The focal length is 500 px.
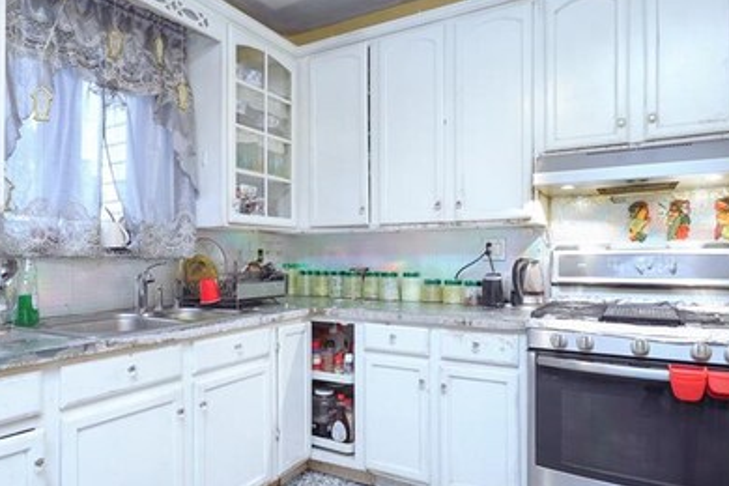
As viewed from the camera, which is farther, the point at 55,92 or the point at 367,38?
the point at 367,38

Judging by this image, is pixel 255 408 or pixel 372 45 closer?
pixel 255 408

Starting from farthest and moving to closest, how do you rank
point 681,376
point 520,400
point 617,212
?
point 617,212 > point 520,400 > point 681,376

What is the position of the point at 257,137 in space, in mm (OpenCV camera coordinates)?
(-615, -592, 2811)

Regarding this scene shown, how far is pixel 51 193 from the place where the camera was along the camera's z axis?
6.51 ft

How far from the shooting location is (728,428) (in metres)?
1.79

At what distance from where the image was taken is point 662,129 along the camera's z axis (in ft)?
7.27

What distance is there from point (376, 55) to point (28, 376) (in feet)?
7.59

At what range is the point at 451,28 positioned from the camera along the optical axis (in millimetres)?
2666

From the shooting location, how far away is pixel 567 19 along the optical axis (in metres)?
2.41

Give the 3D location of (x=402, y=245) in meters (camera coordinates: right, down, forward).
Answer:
(0.23, 0.02, 3.12)

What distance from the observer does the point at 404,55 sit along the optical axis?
9.16ft

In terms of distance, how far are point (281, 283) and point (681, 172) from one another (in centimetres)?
191

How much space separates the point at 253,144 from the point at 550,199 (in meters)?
1.63

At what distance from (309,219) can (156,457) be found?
1636mm

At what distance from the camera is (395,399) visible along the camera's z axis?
8.05ft

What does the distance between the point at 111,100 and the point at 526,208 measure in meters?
2.03

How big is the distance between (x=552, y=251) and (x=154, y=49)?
223cm

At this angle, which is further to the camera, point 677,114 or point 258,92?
point 258,92

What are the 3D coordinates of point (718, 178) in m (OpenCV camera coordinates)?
(1.47, -0.27, 2.20)

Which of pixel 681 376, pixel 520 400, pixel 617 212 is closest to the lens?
pixel 681 376

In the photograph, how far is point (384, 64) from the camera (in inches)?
112

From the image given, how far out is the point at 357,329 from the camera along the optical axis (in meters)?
2.55
